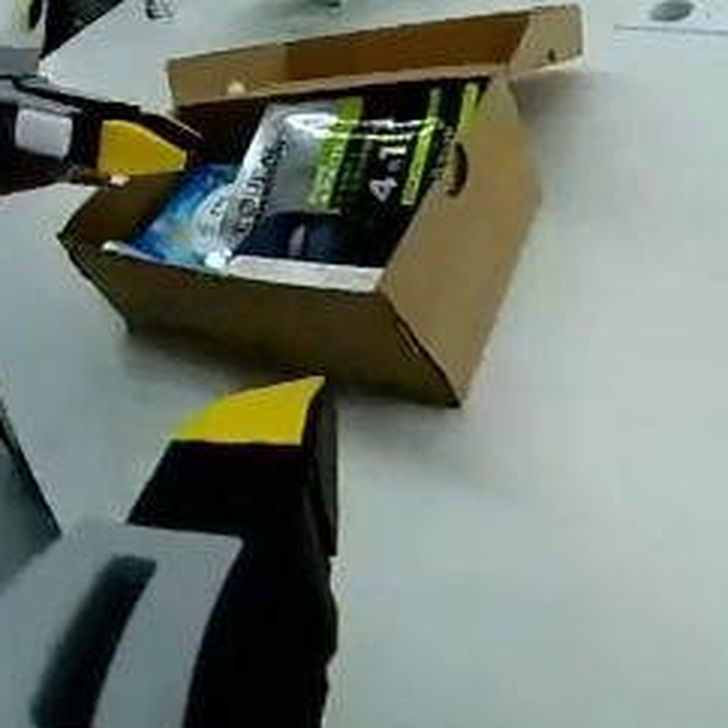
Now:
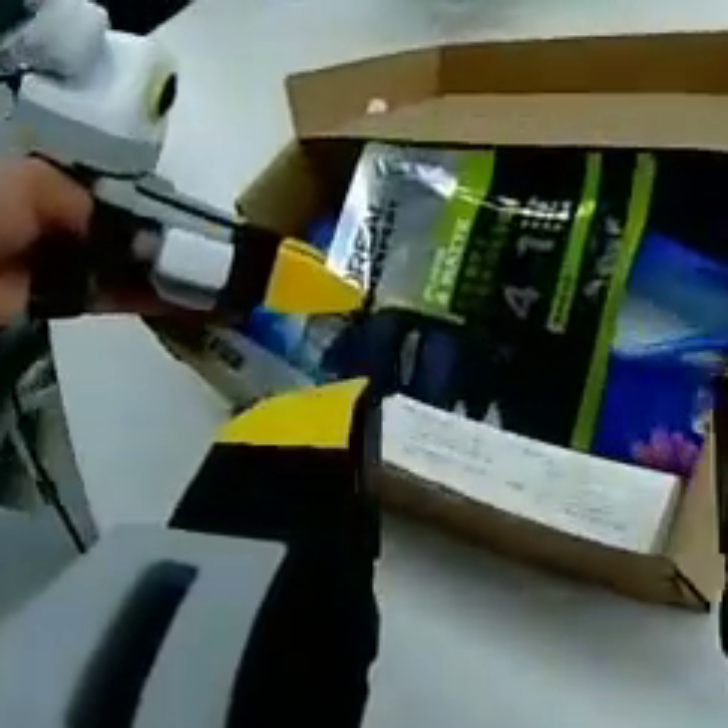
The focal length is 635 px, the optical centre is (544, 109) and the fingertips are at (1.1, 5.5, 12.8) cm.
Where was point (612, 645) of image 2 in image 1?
[392, 438]
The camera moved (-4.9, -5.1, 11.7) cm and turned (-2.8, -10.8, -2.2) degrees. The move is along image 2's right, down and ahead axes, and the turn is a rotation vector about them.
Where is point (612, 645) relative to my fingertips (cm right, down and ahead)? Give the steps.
Same point in image 1: (392, 438)
Lens distortion: too large to triangulate
Depth by eye ≈ 16.7 cm
Right of the camera ≈ 2.5 cm
Down from the camera ≈ 19.4 cm
Offset = (right, down, depth) - fingertips = (2.5, 19.4, 16.7) - (1.1, 5.5, 12.8) = (1.4, 13.9, 3.9) cm
Would closing now pinch that exact spot? no
